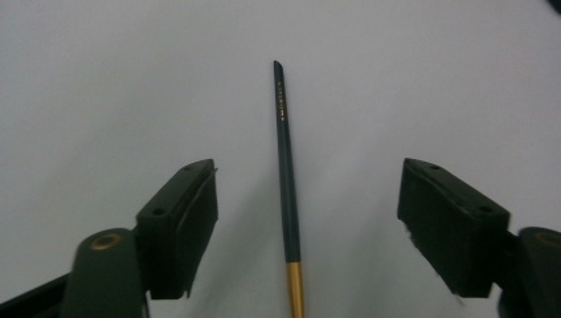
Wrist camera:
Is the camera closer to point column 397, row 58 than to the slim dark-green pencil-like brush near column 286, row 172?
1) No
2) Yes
1
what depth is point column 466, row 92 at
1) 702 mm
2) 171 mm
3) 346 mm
2
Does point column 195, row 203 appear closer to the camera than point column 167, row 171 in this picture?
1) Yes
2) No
1
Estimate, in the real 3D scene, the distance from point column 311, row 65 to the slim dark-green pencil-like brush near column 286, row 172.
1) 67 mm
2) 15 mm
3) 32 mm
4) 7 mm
1
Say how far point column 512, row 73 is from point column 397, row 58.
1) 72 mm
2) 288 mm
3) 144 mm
1
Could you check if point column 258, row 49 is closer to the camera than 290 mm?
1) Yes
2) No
1
